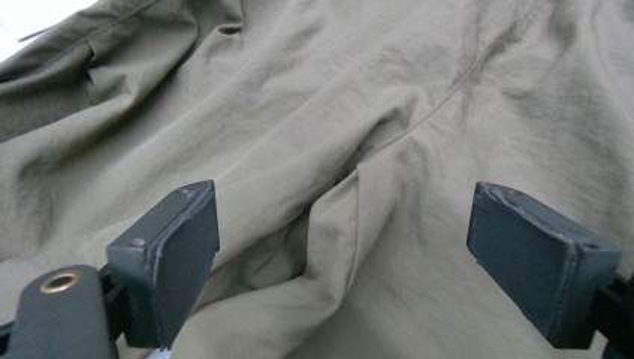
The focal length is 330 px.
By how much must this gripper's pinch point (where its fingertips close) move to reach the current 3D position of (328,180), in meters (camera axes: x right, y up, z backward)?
(-0.003, 0.006, -0.038)

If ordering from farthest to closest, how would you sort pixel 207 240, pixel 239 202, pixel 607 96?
1. pixel 607 96
2. pixel 239 202
3. pixel 207 240

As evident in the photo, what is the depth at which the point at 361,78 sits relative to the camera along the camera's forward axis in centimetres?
19.2

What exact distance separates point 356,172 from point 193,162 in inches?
4.18

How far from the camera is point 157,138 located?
8.24 inches

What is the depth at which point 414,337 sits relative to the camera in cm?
15.1

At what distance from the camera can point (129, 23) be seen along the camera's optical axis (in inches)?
8.98

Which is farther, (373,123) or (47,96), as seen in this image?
(47,96)

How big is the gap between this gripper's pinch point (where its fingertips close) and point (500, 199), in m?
0.049

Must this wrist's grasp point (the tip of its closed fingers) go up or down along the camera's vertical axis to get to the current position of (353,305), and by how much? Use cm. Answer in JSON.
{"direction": "down", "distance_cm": 5.5}

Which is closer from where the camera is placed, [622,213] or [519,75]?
[622,213]

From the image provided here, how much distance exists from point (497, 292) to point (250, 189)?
0.127m

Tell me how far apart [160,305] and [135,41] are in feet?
0.769

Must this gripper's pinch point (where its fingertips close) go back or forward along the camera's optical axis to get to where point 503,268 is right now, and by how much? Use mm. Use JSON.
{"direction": "back", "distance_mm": 33}

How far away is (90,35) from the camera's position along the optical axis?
0.221m

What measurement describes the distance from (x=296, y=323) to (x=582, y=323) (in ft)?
0.283

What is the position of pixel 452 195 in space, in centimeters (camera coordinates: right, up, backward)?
(7.1, -0.9, -17.1)

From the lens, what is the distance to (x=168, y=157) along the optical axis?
201mm

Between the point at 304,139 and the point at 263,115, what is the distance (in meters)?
0.049

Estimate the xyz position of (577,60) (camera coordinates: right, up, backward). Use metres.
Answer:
(0.163, 0.074, -0.202)

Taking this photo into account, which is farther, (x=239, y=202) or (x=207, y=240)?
(x=239, y=202)

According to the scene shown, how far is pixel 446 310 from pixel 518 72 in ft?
0.530

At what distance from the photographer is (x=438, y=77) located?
0.194m

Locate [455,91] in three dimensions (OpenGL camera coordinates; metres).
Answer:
(0.083, 0.052, -0.193)

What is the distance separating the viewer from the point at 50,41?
213 mm

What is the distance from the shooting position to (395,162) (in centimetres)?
16.4

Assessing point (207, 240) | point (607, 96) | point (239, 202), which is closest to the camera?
point (207, 240)
